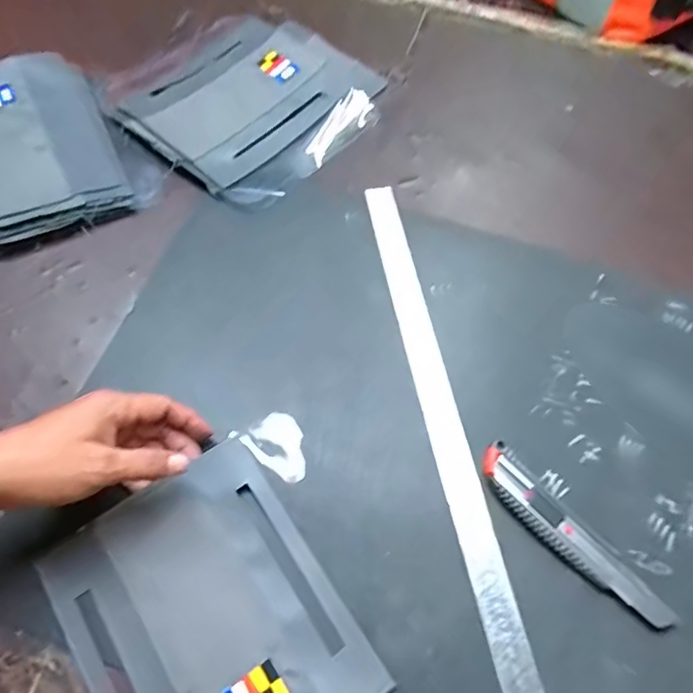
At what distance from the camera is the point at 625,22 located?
728mm

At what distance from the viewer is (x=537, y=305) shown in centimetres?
52.2

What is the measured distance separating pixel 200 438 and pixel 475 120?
0.493 meters

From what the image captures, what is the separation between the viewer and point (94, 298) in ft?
1.660

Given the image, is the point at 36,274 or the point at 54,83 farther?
the point at 54,83

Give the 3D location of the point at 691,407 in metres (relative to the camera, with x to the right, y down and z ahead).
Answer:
(0.315, 0.056, 0.484)

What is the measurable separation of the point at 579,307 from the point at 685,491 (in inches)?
7.31

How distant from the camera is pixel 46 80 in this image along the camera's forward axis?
0.574 meters

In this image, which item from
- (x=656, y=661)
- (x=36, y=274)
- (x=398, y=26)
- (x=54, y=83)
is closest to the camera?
(x=656, y=661)

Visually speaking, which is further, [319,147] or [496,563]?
[319,147]

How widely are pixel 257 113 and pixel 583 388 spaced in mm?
456

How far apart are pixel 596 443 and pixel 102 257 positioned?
19.64 inches

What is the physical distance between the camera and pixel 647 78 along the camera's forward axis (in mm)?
671

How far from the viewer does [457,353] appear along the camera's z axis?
1.629 feet

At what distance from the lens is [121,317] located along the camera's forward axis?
502 mm

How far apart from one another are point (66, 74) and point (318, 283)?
1.215ft

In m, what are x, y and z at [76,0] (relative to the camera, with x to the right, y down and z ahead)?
(-0.391, -0.501, 0.770)

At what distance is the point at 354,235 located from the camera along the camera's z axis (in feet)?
1.834

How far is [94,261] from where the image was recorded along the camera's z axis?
1.744 feet

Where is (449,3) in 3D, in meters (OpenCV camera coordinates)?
(0.145, -0.481, 0.747)

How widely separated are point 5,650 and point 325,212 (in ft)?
1.513

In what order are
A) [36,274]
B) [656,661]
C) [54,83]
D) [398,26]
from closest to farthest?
[656,661]
[36,274]
[54,83]
[398,26]

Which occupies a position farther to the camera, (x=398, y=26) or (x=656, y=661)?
(x=398, y=26)
